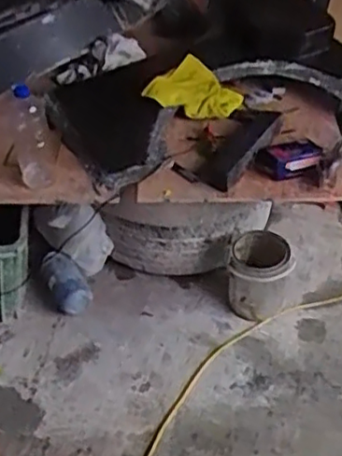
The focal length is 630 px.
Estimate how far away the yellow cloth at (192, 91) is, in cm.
184.2
